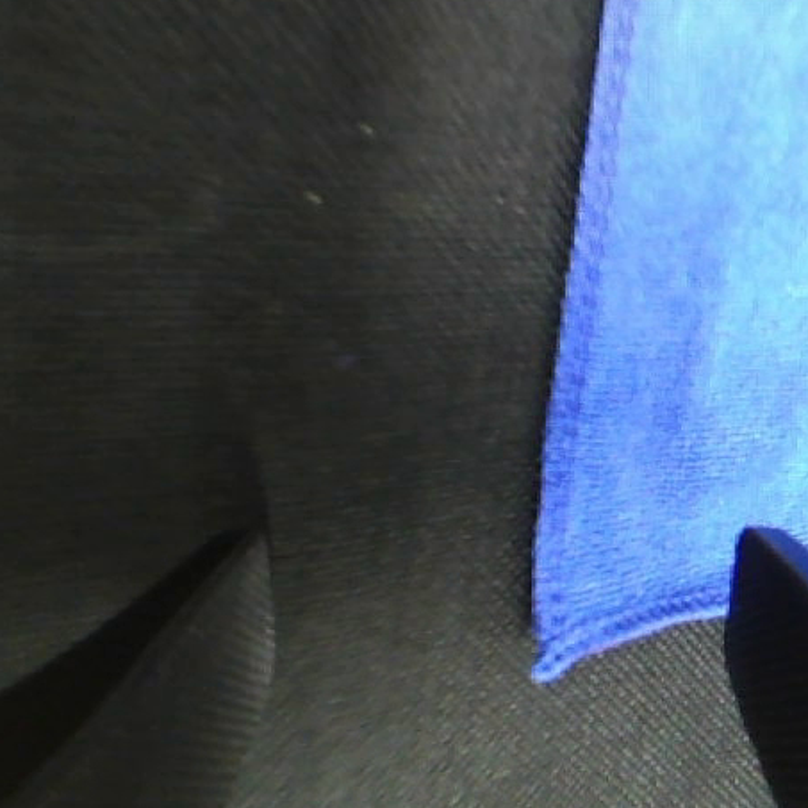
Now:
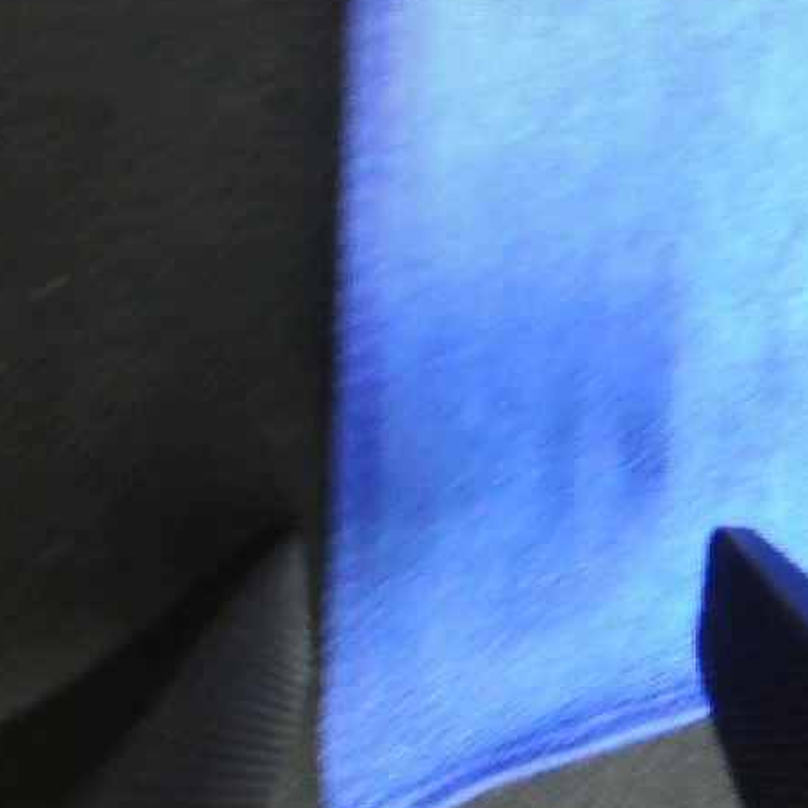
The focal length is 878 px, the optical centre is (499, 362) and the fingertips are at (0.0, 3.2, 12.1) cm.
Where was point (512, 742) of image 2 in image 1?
[683, 593]
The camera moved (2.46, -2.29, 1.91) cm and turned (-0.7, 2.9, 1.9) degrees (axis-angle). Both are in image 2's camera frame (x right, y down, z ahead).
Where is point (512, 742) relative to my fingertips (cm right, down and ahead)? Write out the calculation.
Same point in image 1: (683, 593)
Lens distortion: small
Corrected for the turn = (683, 593) rotated by (0.7, -2.9, -1.9) degrees = (644, 574)
Shift in y = 574 − 742 = -168 px
Pixels from centre = 574 − 362 = 212 px
Depth = (focal length × move down − pixels from centre × move ahead) ÷ shift = (878 × (-2.29) − 212 × 1.91) ÷ (-168) = (-2010.62 − 404.92) ÷ (-168) = -2415.54 ÷ (-168) = 14.4 cm
Right of the camera = (x − centre x) × depth ÷ focal length = (512 − 499) × 14.4 ÷ 878 = 0.2 cm
Down from the camera = (y − centre y) × depth ÷ focal length = (742 − 362) × 14.4 ÷ 878 = 6.2 cm
Offset = (right, down, depth) − fingertips = (0.2, 6.2, 14.4) − (0.0, 3.2, 12.1) = (0.2, 3.0, 2.3) cm
Between the fingers? no
